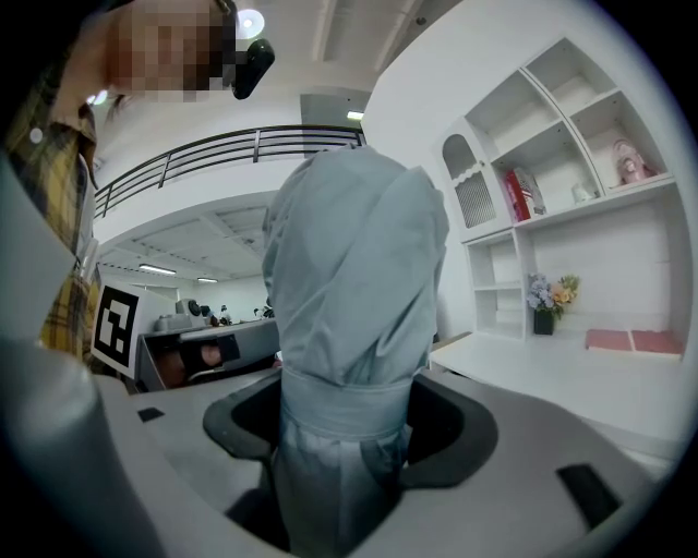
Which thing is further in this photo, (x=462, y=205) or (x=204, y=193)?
(x=204, y=193)

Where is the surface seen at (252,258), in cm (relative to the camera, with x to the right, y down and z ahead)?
(-247.2, -65.7, 390.4)

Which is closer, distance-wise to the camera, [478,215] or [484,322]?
[478,215]

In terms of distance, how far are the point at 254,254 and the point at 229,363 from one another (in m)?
4.246

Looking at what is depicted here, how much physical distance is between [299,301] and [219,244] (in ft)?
12.210

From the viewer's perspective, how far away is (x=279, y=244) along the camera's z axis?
0.080 meters

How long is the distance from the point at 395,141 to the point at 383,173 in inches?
82.62

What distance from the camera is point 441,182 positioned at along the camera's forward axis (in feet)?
3.497

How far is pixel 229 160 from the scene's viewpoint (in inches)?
63.46

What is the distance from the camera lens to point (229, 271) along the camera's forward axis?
4537 mm

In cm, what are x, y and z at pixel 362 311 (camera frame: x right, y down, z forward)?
(0.6, 1.1, 6.4)

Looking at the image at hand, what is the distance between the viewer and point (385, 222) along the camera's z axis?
0.215 feet

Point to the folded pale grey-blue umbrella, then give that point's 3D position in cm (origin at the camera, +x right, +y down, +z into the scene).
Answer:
(351, 263), at (0.1, -0.8, 6.5)

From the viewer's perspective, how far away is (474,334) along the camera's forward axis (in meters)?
0.743

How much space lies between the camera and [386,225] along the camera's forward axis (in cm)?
6.6

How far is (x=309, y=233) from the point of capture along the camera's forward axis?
0.231 feet

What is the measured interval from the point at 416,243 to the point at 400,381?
0.065 m
